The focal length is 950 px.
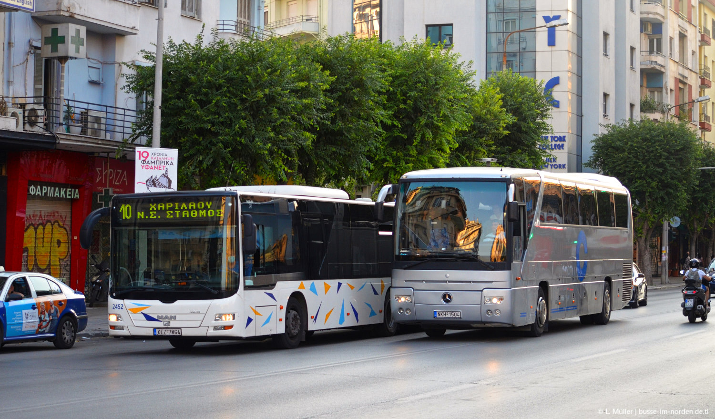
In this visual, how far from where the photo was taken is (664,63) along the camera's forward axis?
71.1 m

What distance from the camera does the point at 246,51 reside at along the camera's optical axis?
25.0 metres

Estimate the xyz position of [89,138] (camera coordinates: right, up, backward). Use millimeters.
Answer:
(-7246, 1923, -25750)

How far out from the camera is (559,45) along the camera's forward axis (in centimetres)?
5875

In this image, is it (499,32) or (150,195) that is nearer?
(150,195)

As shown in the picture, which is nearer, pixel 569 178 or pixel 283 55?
pixel 569 178

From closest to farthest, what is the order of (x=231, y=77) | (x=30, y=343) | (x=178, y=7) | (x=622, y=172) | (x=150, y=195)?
(x=150, y=195)
(x=30, y=343)
(x=231, y=77)
(x=178, y=7)
(x=622, y=172)

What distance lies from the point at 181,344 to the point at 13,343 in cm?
322

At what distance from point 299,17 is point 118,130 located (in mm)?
35320

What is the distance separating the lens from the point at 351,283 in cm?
1897

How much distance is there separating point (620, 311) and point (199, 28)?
16.3m

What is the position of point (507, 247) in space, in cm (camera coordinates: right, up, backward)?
(275, -70, -1742)

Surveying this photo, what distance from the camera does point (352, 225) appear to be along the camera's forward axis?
19.2m

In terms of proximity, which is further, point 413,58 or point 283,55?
point 413,58

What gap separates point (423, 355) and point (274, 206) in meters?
3.74

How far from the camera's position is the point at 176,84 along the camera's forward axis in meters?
25.1

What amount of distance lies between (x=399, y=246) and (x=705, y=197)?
45.3m

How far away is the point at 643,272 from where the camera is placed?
2055 inches

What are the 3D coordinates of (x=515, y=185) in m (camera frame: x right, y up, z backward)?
(2.95, 0.45, -17.78)

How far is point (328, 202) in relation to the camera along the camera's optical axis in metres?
18.4

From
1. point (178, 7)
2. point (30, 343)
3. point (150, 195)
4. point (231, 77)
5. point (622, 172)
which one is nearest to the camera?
point (150, 195)

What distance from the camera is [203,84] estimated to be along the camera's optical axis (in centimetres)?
2456

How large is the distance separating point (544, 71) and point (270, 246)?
45.5m
